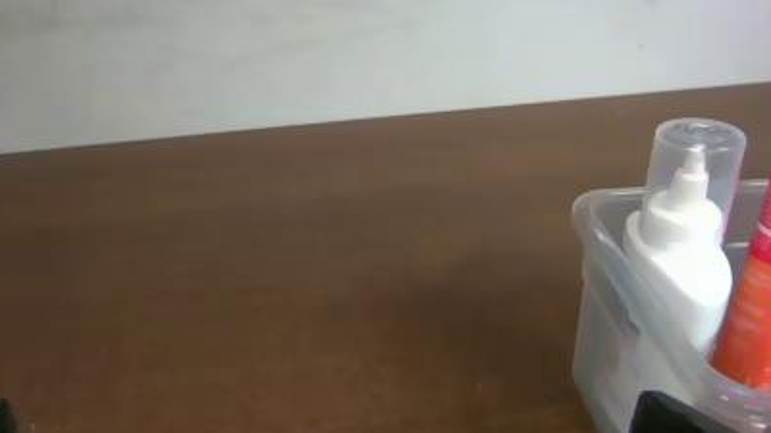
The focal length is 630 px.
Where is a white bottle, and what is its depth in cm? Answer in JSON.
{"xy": [671, 231], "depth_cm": 24.5}
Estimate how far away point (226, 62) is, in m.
0.596
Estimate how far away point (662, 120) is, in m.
0.600
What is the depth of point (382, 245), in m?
0.439
